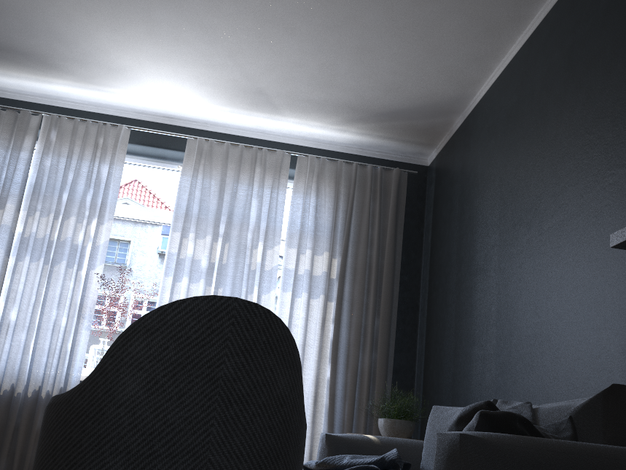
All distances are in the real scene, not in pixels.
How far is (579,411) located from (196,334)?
1339mm

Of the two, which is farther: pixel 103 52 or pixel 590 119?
pixel 103 52

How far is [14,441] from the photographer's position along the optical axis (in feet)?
14.5

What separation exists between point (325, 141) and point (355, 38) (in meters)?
1.49

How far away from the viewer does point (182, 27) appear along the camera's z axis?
4.23m

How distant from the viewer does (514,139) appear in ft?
12.5

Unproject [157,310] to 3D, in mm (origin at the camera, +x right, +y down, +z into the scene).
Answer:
(-331, 161, 1378)

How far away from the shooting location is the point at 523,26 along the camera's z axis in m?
3.83

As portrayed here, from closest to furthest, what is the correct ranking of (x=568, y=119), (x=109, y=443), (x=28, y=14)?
(x=109, y=443), (x=568, y=119), (x=28, y=14)

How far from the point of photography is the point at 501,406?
2681 mm

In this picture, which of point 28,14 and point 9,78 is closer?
point 28,14

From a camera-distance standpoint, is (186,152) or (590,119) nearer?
(590,119)

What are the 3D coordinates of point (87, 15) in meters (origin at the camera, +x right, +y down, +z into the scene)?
(-1.44, -1.40, 4.22)

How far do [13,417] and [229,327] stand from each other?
12.2ft

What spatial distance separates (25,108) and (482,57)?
3597mm

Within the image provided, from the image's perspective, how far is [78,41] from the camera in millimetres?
4519

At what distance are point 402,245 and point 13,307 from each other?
3019mm

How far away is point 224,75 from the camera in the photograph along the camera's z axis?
15.5 feet

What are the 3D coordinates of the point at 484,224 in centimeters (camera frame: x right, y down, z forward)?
(109, -6, 409)

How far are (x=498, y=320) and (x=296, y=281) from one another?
5.80 feet

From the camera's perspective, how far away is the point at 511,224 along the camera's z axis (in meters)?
3.67

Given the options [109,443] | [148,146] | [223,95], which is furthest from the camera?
[148,146]

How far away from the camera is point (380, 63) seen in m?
4.35
